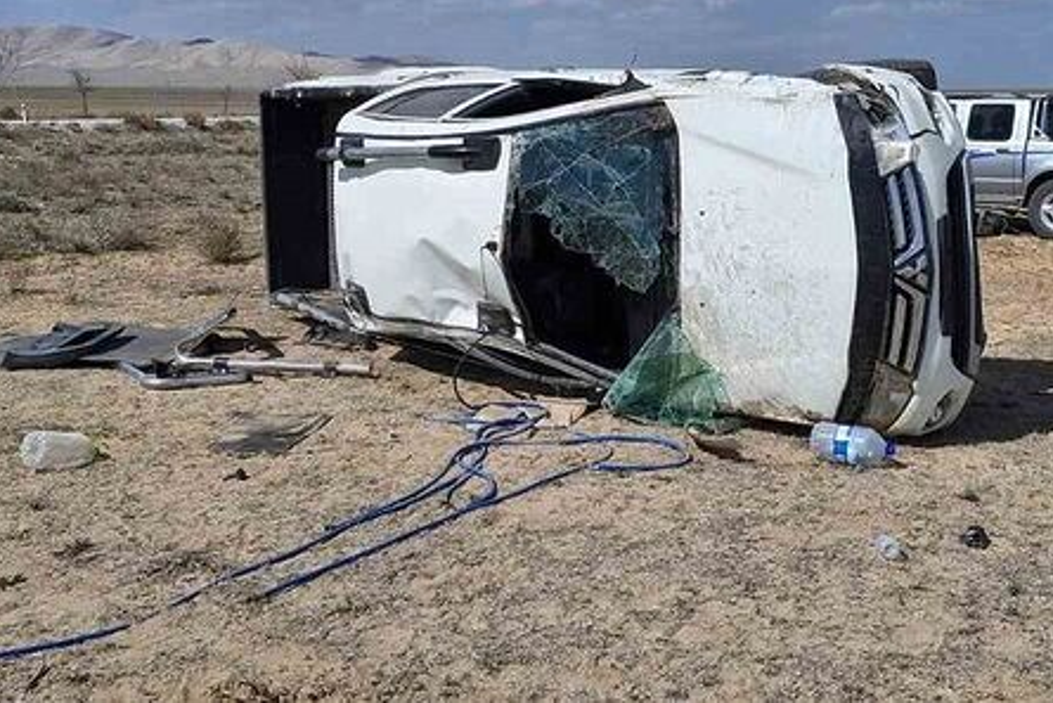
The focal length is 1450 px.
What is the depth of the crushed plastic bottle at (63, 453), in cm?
643.0
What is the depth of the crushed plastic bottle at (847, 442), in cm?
652.3
